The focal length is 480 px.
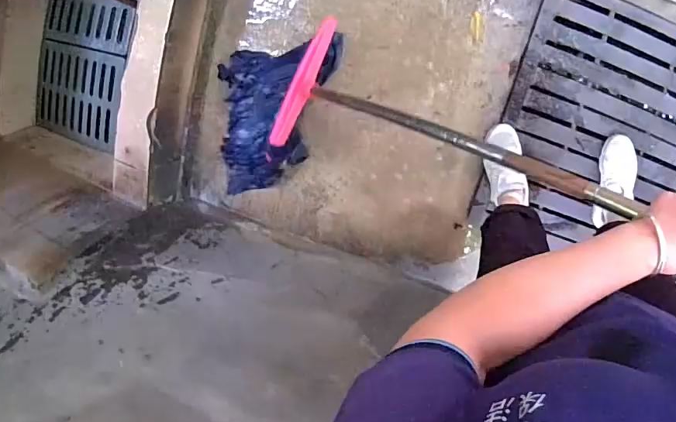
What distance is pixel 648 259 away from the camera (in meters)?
0.373

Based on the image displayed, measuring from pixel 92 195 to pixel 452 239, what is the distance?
43.30 inches

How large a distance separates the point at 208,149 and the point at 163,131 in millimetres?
186

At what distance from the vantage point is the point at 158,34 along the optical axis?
1.122 m

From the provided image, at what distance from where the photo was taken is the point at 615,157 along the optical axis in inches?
39.65

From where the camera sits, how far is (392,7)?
1.150 m

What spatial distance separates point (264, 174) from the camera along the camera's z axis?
1395mm

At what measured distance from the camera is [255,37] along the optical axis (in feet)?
4.251

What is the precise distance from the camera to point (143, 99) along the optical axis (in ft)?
3.873

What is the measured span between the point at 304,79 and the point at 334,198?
394mm

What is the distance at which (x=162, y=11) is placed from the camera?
1.102m

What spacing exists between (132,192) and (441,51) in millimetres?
934

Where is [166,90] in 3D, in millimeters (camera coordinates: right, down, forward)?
(-480, -326, 1230)

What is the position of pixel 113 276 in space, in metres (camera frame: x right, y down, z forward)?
(-0.553, 0.145, 1.064)

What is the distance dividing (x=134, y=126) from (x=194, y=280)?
45.1cm

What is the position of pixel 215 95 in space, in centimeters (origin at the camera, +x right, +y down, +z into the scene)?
(-37.4, -33.9, 136.5)

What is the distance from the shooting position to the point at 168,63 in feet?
3.890

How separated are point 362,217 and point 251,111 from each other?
0.436 metres
